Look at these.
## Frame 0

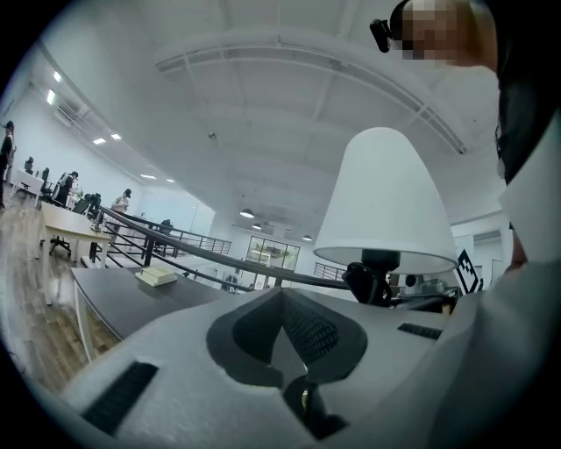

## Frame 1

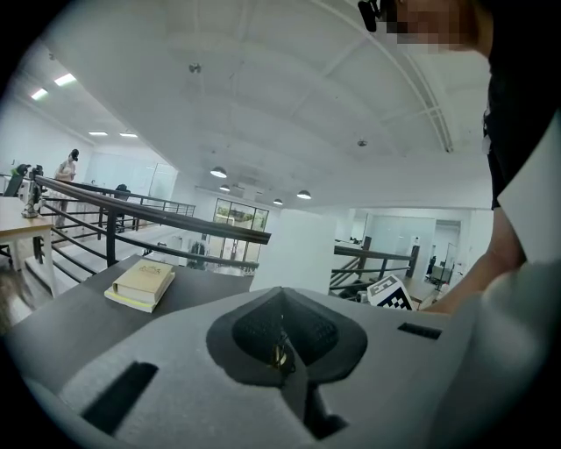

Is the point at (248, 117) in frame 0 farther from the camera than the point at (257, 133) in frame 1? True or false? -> false
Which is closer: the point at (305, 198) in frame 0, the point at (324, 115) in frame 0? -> point at (324, 115) in frame 0
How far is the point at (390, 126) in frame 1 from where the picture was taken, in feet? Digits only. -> 6.7
